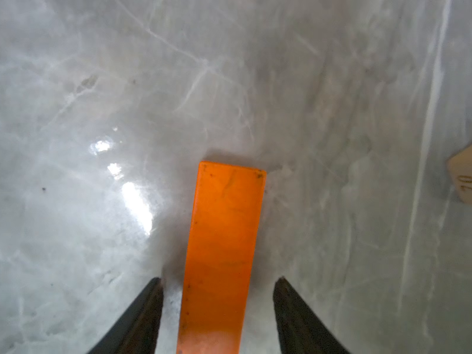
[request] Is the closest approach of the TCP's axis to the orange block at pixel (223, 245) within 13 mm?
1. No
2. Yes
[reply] 1
